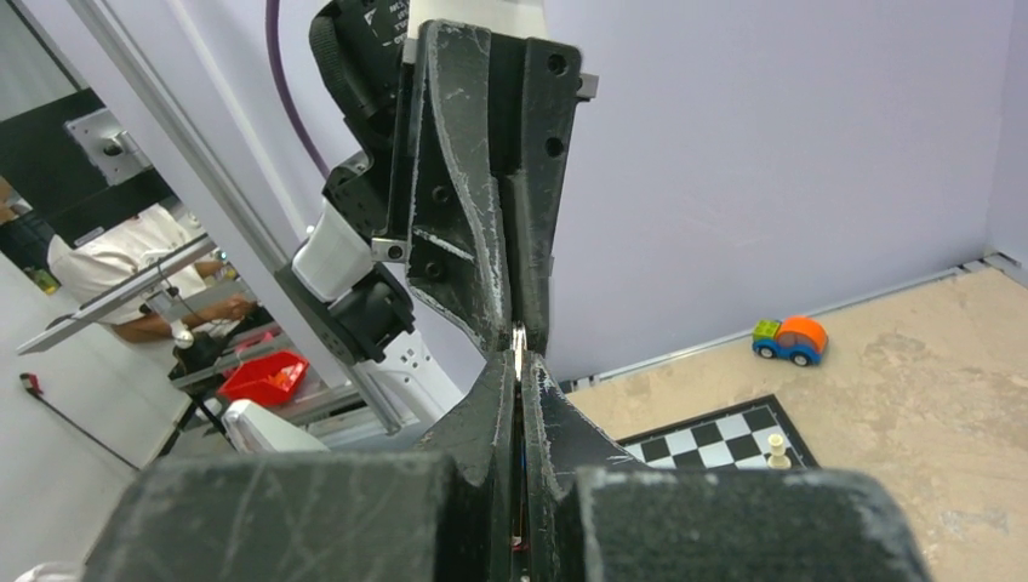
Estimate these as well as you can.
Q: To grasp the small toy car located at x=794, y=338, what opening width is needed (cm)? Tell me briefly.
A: 6.0 cm or so.
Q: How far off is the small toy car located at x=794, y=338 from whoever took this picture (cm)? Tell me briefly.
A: Roughly 75.5 cm from the viewpoint.
